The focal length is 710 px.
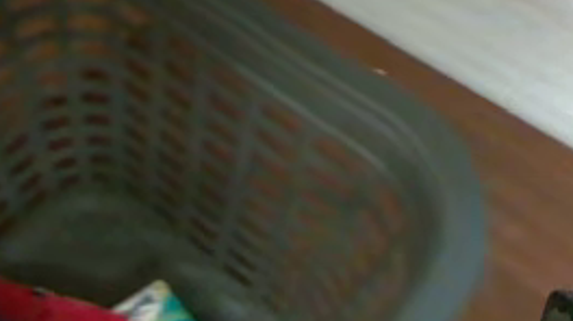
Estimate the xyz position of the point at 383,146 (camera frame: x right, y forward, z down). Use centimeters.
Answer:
(4.3, 33.1, -0.7)

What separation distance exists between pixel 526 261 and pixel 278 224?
275 millimetres

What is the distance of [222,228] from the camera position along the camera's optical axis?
18.98 inches

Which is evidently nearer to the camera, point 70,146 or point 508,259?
point 70,146

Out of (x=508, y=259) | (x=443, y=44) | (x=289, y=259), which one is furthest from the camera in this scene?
(x=443, y=44)

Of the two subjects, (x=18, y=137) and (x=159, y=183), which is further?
(x=159, y=183)

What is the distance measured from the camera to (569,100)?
0.650 m

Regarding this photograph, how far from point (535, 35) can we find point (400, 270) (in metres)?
0.348

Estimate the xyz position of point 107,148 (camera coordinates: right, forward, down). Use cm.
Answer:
(-13.1, 50.3, -0.9)

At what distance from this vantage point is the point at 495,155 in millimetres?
670

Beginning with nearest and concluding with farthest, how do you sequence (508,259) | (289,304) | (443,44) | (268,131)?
(268,131) < (289,304) < (508,259) < (443,44)

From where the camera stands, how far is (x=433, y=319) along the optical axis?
0.290 m

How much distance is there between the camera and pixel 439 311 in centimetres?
29.2

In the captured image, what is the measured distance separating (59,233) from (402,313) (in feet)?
1.077

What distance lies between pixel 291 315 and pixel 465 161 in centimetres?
21.9

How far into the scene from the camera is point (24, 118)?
0.446m

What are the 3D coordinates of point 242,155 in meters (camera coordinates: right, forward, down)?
(-0.026, 0.405, -0.004)

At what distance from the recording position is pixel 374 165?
1.120 ft

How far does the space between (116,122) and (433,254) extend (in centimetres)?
24.8

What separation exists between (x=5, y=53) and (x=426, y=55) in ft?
1.449

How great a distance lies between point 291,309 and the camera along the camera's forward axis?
0.490m

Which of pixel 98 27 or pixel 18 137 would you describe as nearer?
pixel 98 27

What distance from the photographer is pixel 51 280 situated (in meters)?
0.515
